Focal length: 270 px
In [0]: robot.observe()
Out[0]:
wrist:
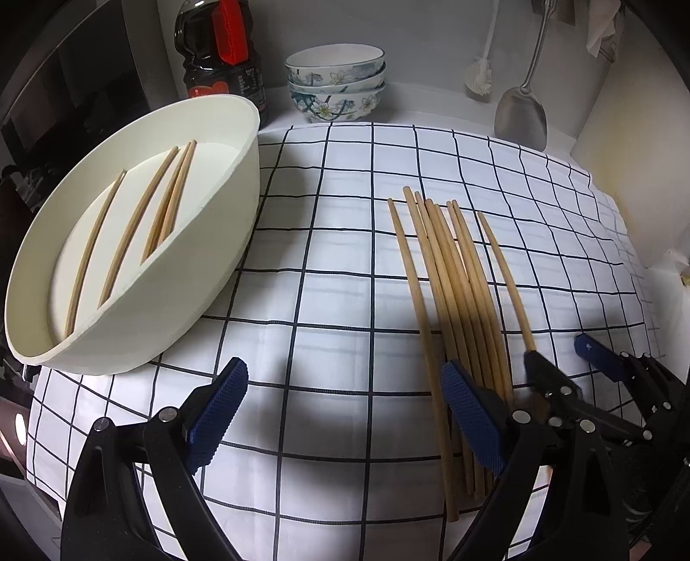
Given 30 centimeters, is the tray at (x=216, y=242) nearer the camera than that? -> yes
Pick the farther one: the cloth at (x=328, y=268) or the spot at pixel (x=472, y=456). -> cloth at (x=328, y=268)
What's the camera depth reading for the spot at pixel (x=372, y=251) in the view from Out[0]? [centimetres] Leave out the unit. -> 18.8
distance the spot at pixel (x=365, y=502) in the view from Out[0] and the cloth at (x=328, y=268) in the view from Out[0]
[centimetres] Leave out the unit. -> 14.9
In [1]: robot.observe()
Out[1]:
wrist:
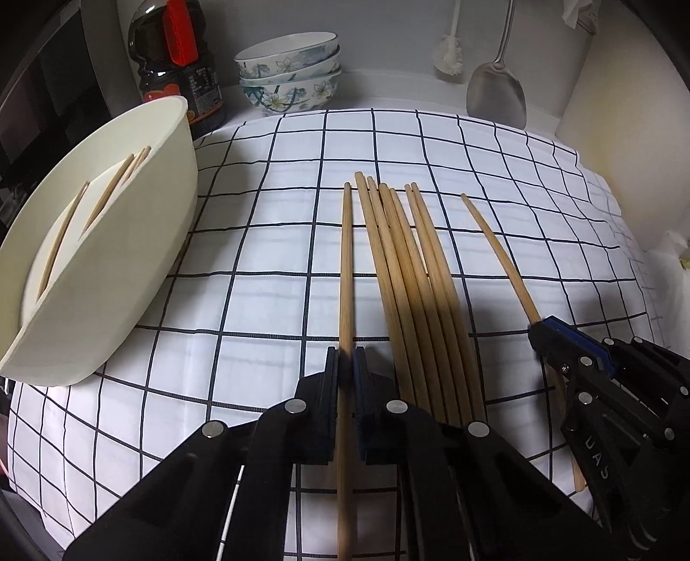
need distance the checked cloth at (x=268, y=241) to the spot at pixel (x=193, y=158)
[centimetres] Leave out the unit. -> 9.0
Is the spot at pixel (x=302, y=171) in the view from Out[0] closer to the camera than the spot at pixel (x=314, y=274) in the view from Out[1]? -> no
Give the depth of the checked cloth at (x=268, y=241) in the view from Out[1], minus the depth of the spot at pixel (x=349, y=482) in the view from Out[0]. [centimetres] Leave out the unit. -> 5.1
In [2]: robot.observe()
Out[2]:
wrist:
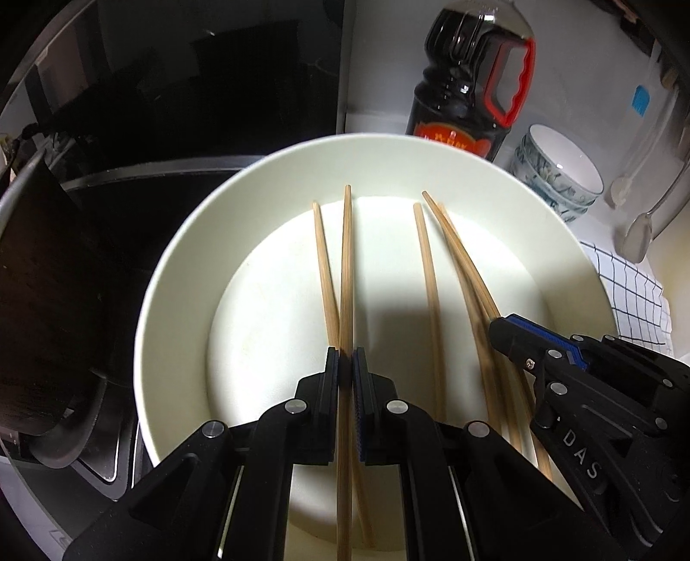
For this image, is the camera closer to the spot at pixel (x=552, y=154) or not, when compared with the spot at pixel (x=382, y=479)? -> no
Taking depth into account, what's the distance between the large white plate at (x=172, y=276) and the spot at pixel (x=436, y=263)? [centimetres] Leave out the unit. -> 17.1
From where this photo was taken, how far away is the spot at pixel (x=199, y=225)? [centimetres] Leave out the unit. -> 12.6
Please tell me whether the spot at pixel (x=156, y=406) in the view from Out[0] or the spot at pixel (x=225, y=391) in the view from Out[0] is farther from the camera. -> spot at pixel (x=156, y=406) in the view from Out[0]
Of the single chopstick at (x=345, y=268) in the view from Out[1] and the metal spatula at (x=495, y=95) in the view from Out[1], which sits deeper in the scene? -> metal spatula
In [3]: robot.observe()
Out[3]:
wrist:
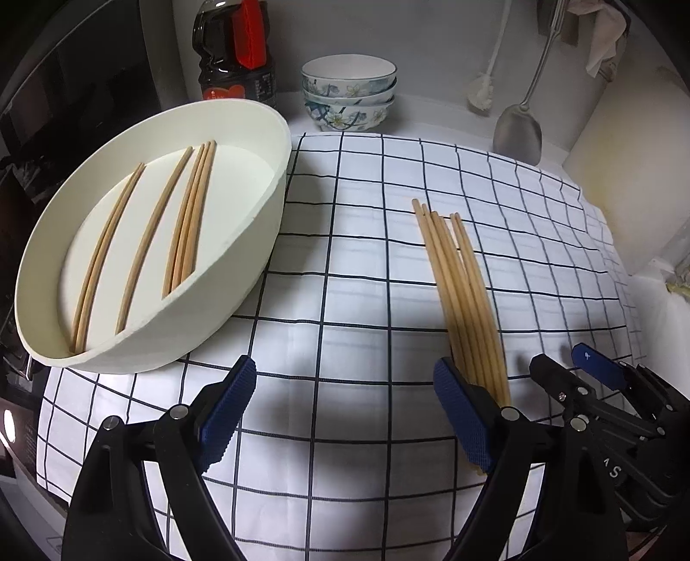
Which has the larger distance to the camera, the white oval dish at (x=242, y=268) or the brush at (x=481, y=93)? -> brush
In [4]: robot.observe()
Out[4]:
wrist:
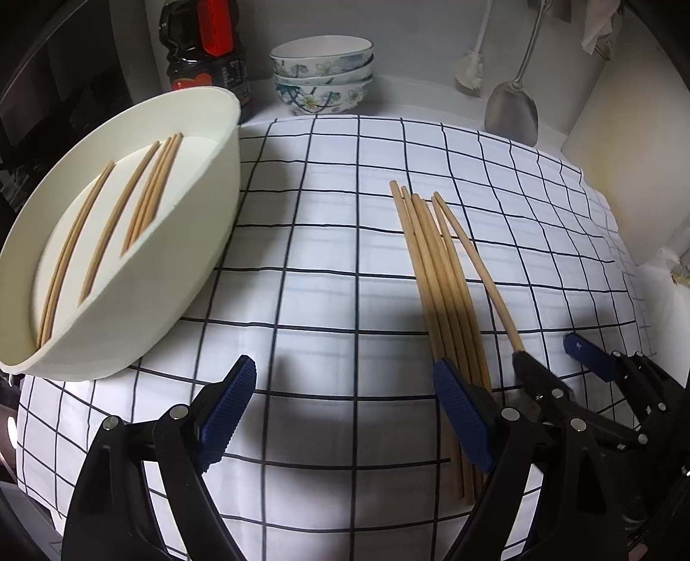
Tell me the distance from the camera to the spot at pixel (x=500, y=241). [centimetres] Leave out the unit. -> 19.5
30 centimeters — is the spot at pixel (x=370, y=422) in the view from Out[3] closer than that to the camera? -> yes
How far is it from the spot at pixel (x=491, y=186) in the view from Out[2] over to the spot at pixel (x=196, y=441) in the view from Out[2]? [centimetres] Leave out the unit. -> 23.6
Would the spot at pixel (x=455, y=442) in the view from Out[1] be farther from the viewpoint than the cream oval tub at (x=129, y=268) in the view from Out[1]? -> no
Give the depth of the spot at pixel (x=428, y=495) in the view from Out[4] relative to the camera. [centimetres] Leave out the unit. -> 10.7
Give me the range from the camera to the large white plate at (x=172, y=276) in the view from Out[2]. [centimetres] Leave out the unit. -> 11.3
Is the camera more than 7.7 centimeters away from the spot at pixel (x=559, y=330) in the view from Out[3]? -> yes
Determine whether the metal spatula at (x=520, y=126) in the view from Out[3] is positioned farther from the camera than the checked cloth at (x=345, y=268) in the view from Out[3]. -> yes
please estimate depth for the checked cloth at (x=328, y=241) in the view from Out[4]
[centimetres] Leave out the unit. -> 18.1
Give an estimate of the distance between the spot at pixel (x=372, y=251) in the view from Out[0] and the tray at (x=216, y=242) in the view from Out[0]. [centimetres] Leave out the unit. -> 10.8
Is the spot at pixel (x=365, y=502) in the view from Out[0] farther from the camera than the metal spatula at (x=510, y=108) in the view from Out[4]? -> no
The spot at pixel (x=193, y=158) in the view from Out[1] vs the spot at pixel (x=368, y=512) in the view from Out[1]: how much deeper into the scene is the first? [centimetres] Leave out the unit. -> 6.3
